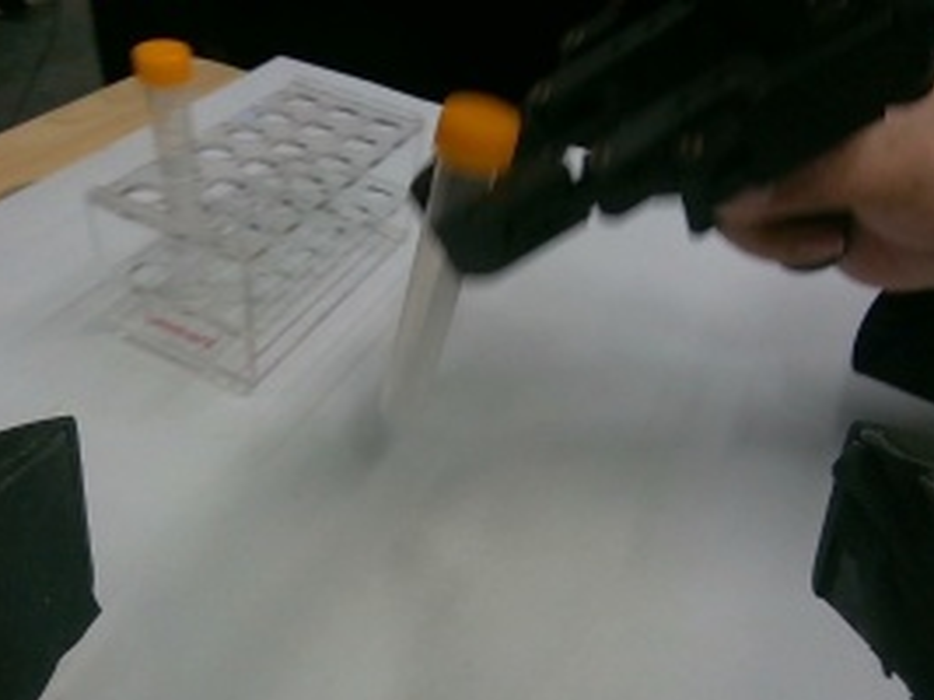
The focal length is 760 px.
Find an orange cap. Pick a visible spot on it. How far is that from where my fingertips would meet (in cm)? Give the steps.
Where the fingertips would meet: pixel (445, 471), depth ≈ 11.4 cm
Orange cap: pixel (477, 134), depth ≈ 19.2 cm
Forward = object depth − fingertip depth = 19.2 − 11.4 = 7.8 cm
Right of the fingertips ≈ 1.5 cm
Down from the fingertips ≈ -8.0 cm
Straight-line distance = √(forward² + right² + down²) = √(7.8² + 1.5² + (-8.0)²) = 11.3 cm
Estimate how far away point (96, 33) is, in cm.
137.8
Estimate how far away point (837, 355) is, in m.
0.391
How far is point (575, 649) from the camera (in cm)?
26.2
